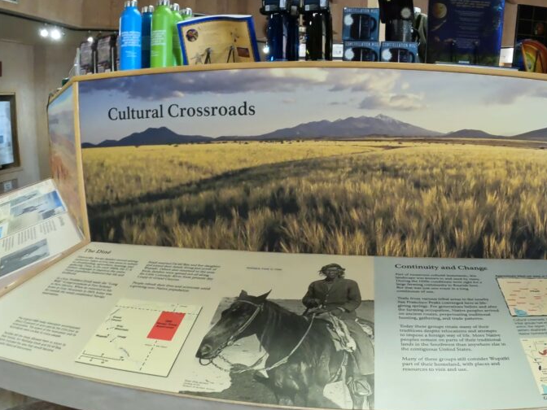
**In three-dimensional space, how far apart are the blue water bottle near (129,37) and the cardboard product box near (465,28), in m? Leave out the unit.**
1.19

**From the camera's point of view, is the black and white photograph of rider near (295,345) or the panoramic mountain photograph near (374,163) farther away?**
panoramic mountain photograph

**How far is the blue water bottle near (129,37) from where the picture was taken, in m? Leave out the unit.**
2.12

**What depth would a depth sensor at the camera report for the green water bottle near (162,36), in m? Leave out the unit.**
2.11

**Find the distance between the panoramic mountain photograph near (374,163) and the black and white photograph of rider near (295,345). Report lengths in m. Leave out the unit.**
0.64

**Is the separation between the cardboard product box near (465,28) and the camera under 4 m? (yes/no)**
Yes.

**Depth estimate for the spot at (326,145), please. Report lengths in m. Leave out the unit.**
1.86

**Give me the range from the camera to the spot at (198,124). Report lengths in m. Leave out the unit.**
1.90

